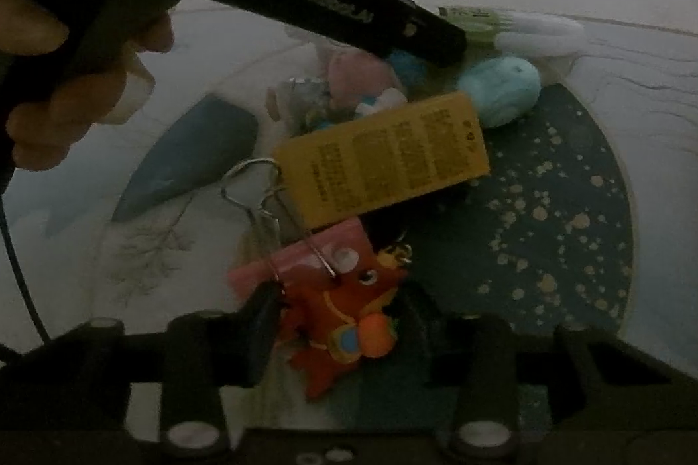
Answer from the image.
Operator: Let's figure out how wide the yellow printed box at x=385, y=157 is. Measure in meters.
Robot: Best guess: 0.028 meters.
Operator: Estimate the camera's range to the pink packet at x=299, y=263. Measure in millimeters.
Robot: Approximately 145 millimeters.
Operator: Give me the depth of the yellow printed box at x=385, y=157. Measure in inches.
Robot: Estimated at 6.1 inches.
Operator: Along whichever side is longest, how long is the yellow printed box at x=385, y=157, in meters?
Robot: It's 0.067 meters long.
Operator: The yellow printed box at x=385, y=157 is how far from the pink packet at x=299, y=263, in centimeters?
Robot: Straight line: 4.2 centimeters.
